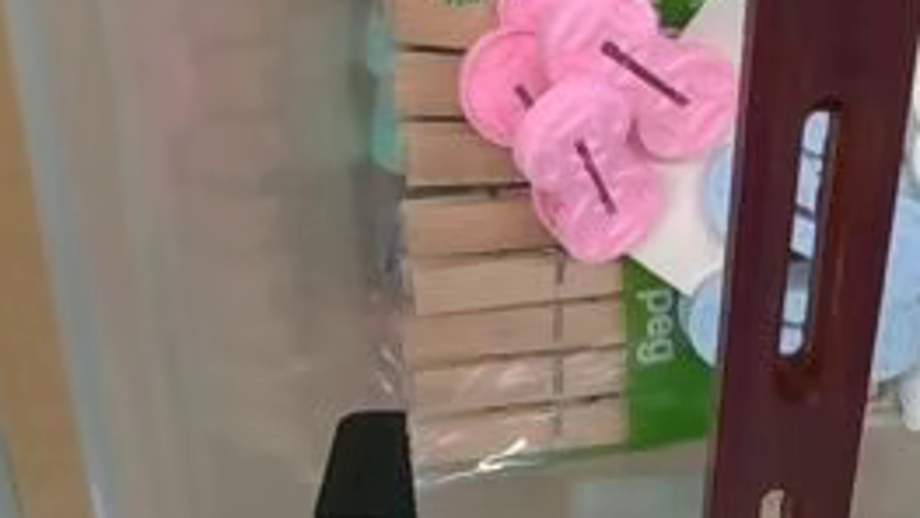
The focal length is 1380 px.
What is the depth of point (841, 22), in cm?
15.2
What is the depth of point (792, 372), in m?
0.170
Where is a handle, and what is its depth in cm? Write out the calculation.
Position in the image: (855, 1)
Edge pixels: (741, 102), (908, 117)
Size in pixels = √((908 - 741)² + (117 - 102)²) = 168 px
Real size ≈ 2.0 cm
Depth = focal length · real size / size in pixels = 1380 · 2.0 / 168 = 16.4 cm
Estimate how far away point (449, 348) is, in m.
0.327
